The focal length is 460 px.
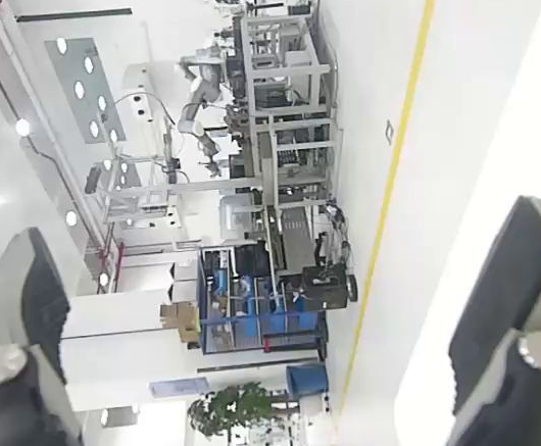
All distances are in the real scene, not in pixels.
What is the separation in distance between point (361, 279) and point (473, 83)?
241.9cm

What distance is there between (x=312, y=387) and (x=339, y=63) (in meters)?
3.791

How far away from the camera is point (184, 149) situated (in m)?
5.414

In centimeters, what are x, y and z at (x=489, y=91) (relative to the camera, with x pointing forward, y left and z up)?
(162.6, -79.6, 48.5)

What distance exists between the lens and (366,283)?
3.756 metres

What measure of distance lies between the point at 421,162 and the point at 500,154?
6.858 ft

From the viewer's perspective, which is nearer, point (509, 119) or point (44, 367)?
point (44, 367)

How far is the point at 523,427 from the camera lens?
7.0cm

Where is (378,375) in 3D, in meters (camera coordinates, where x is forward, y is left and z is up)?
(3.639, -0.841, -1.172)

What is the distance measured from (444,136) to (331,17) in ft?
7.608

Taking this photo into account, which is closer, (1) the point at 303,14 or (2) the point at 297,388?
(1) the point at 303,14

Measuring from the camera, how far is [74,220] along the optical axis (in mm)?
6550

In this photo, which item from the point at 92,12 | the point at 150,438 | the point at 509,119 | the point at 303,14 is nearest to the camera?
the point at 509,119

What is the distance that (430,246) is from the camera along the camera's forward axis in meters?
2.369

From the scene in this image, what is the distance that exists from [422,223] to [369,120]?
105.6 cm

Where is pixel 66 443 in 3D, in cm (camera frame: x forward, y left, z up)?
(7.3, 3.2, -3.4)

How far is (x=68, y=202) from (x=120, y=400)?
9.167ft

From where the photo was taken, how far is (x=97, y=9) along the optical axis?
5.521m

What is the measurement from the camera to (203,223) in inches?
228.12

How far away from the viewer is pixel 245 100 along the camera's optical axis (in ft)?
13.599

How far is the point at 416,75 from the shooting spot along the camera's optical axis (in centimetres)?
231.4

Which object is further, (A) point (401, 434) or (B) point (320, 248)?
(B) point (320, 248)

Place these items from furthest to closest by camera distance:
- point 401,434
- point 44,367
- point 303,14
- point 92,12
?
point 92,12, point 303,14, point 401,434, point 44,367
